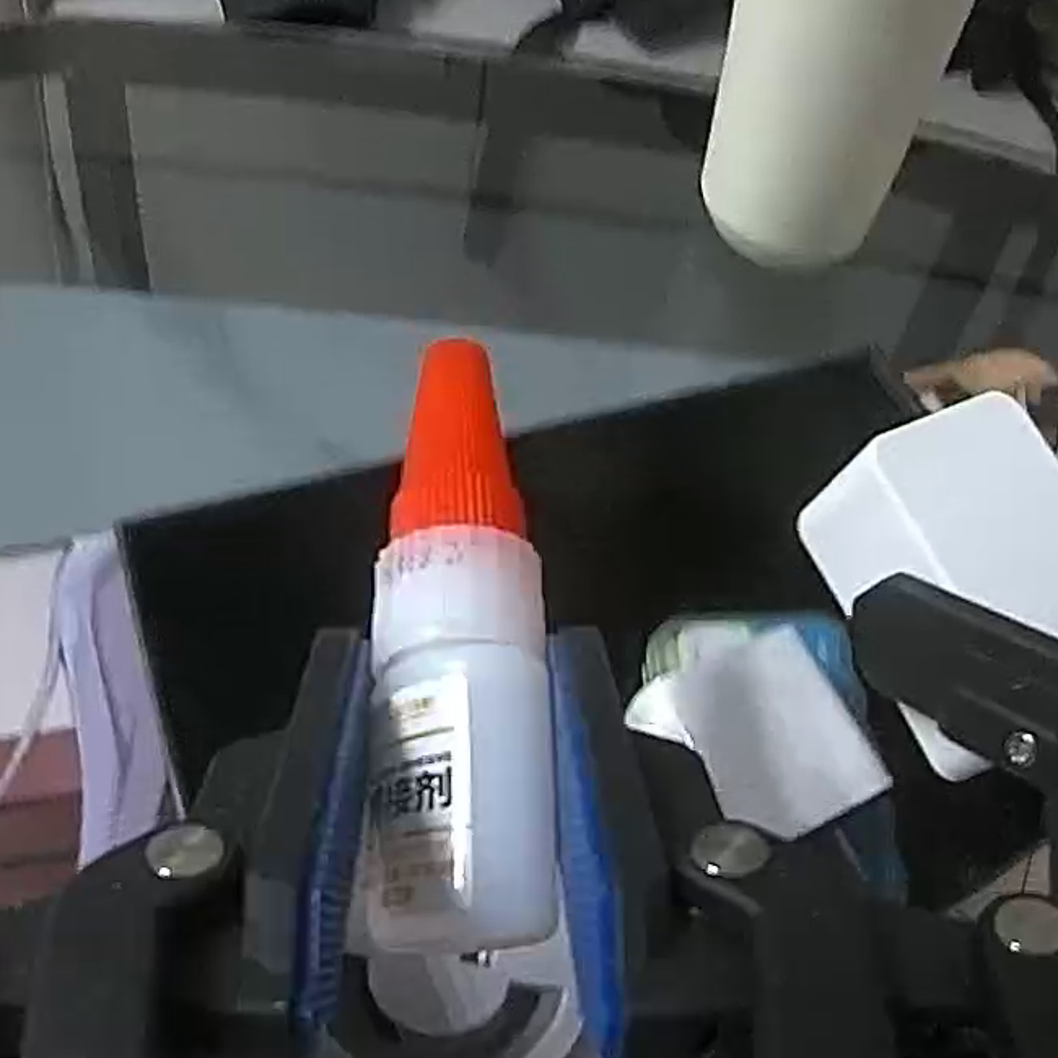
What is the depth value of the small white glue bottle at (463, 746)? 11 centimetres
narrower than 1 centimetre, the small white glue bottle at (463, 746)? no
